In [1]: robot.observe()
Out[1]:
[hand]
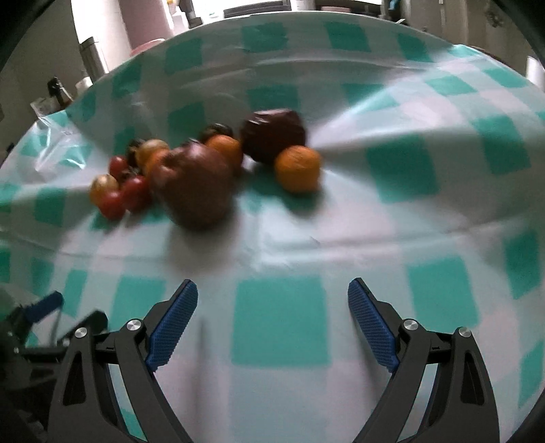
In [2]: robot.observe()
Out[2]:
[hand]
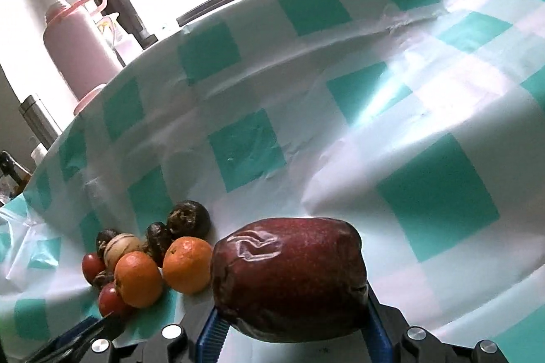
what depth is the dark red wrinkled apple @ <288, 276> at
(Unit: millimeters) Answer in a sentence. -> I'd say 83 mm.
